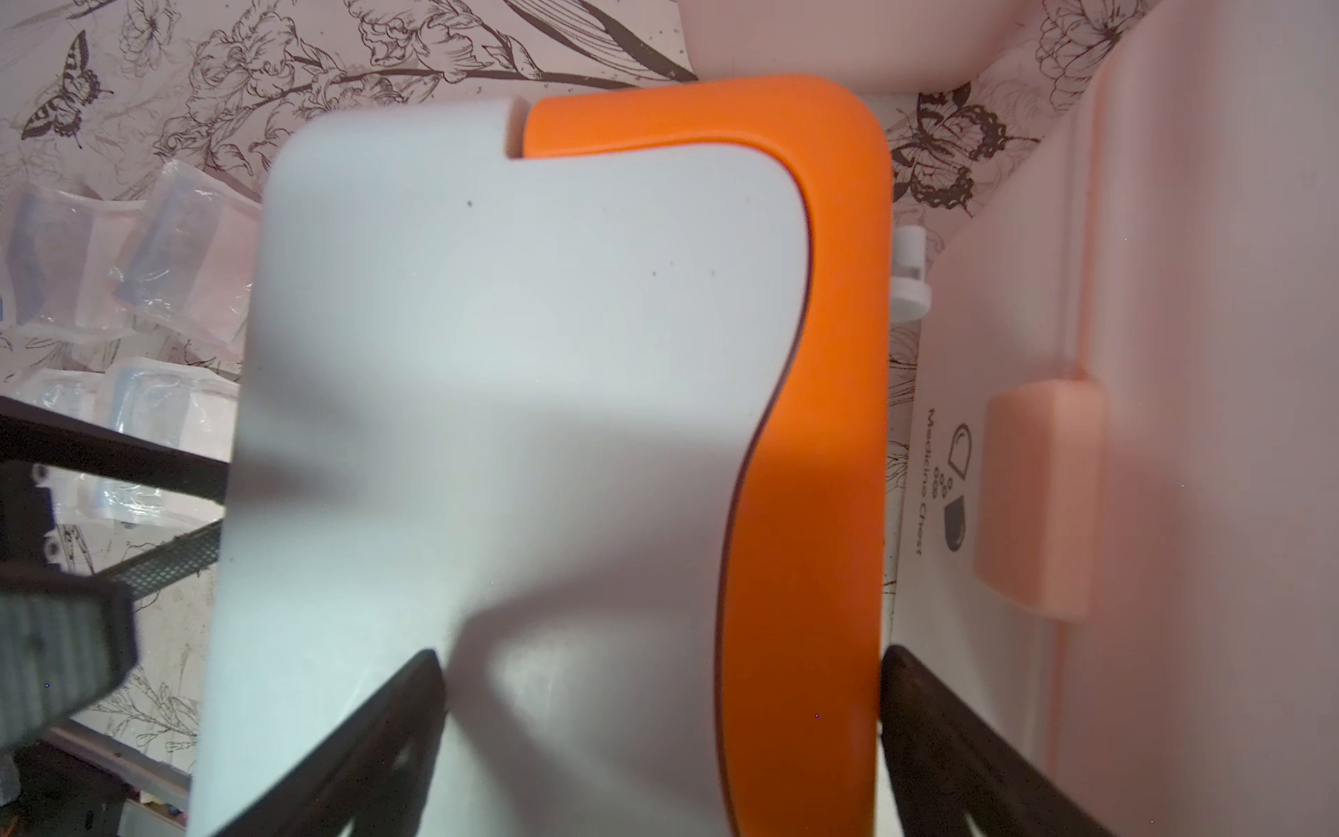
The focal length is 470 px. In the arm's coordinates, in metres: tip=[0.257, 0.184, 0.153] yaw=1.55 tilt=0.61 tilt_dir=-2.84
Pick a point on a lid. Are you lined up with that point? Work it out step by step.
Lid: at (506, 362)
Spot straight below the gripper: (659, 678)
Error right in the image ≈ -0.030 m
Error up in the image ≈ 0.059 m
Image right, in the arm's axes = (cos(yaw), sin(yaw)) = (cos(1.55), sin(1.55)) = (0.021, 1.000)
Image up, in the arm's axes = (-sin(yaw), cos(yaw)) = (-1.000, 0.021)
Move = error right × image right + error up × image up = -0.030 × (0.021, 1.000) + 0.059 × (-1.000, 0.021) = (-0.060, -0.029) m
Goal = tip + move = (0.257, 0.184) + (-0.060, -0.029) = (0.197, 0.155) m
Distance to move = √((-0.060)² + (-0.029)²) = 0.067 m
Lined up (within 0.02 m)? 0.067 ≥ 0.02, so no
